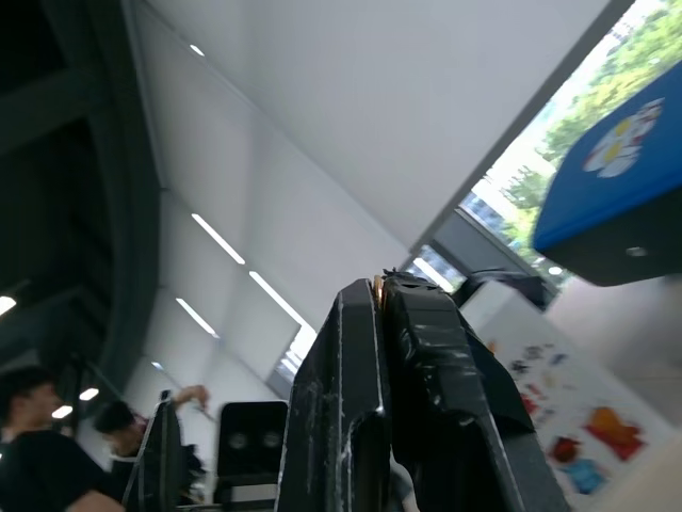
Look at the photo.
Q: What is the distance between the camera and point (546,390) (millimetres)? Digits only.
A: 281
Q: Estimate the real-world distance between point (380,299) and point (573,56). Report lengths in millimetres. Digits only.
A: 767
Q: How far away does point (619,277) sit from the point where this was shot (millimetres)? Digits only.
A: 398
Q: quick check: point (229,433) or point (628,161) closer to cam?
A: point (229,433)
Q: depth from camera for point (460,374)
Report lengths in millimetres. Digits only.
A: 61
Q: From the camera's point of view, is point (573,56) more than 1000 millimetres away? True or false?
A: false
